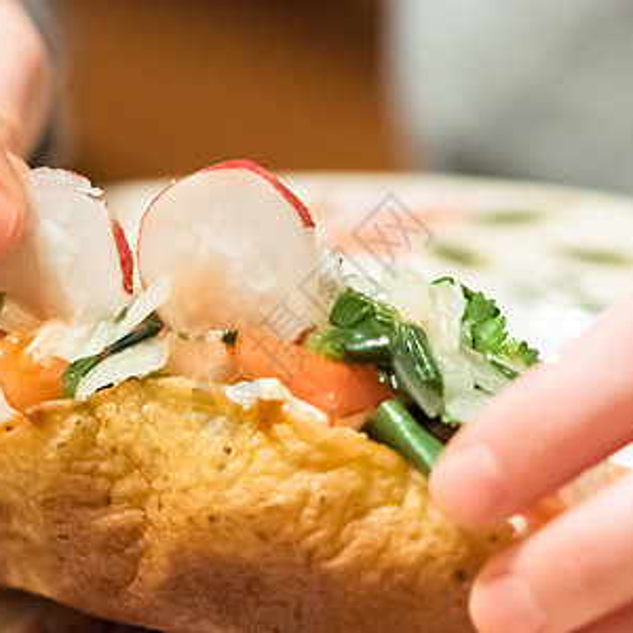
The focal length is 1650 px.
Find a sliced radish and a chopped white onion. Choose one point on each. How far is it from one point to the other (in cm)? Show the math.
Sliced radish: at (233, 254), depth ≈ 29.1 cm
Chopped white onion: at (125, 366), depth ≈ 29.4 cm
Offset in the image plane ≈ 2.8 cm
Depth offset = 29.4 - 29.1 = 0.3 cm
Straight-line distance = √(offset in the image plane² + depth offset²) = √(2.8² + 0.3²) = 2.8 cm
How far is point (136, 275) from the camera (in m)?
0.301
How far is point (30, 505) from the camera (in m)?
0.310
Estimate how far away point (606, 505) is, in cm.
25.2
